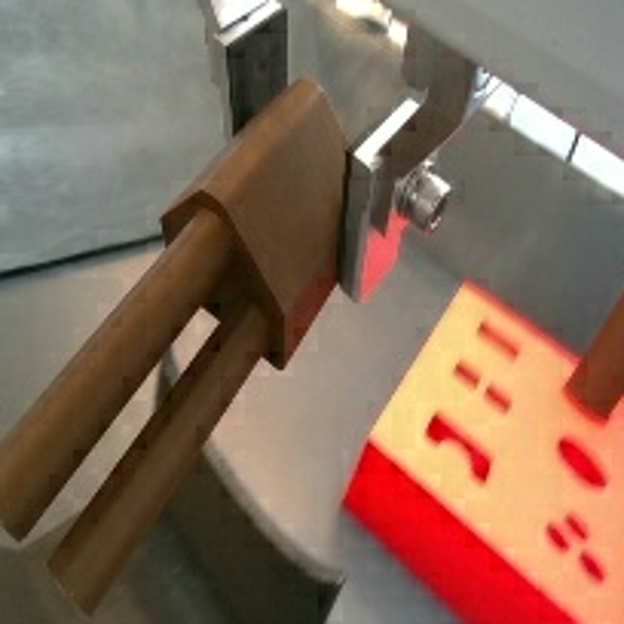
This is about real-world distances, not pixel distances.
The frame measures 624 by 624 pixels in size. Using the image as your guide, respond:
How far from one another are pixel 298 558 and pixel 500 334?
11.34 inches

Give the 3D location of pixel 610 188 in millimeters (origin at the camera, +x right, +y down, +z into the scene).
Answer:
(302, -95, 498)

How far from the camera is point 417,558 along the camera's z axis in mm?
292

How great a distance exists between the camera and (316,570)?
0.197m

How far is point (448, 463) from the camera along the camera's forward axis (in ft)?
0.964

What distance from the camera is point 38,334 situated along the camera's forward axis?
1.030ft

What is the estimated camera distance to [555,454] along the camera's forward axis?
1.112ft

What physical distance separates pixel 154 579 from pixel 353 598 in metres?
0.112

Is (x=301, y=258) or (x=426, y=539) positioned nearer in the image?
(x=301, y=258)

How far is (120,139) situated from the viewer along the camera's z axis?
0.412m

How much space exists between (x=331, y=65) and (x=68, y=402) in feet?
2.067

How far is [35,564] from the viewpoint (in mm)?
218

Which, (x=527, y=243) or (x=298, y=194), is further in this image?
(x=527, y=243)

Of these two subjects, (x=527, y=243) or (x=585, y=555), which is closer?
(x=585, y=555)

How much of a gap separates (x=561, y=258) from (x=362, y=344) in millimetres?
246

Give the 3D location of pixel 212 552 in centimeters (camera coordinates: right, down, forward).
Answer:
(-5.0, 9.1, 23.8)

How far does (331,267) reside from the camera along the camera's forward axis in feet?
0.408

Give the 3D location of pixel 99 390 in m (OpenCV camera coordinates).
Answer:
(-0.038, 0.011, 0.084)

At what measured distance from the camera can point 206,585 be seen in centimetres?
23.9

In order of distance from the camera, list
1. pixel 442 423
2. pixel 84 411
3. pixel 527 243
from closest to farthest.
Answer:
pixel 84 411, pixel 442 423, pixel 527 243

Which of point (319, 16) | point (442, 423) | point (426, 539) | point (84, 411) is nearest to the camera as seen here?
point (84, 411)

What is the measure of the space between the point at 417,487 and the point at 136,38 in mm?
386

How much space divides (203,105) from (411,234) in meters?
0.280
